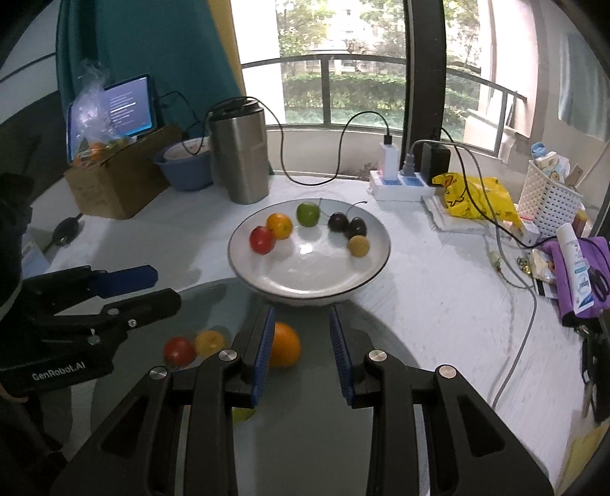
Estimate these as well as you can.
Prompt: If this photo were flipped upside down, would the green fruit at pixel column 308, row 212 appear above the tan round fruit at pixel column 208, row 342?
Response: no

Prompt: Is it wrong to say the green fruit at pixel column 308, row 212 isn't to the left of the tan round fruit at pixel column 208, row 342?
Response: no

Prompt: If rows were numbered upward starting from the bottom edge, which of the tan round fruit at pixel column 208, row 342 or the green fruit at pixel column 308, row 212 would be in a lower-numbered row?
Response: the tan round fruit

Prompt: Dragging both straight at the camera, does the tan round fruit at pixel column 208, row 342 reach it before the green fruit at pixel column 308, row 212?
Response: yes

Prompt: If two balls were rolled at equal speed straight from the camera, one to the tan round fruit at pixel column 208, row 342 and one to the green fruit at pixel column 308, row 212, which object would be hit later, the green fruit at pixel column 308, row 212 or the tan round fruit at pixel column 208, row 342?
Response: the green fruit

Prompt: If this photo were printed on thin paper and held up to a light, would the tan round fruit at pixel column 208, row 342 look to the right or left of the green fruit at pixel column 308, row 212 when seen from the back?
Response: right

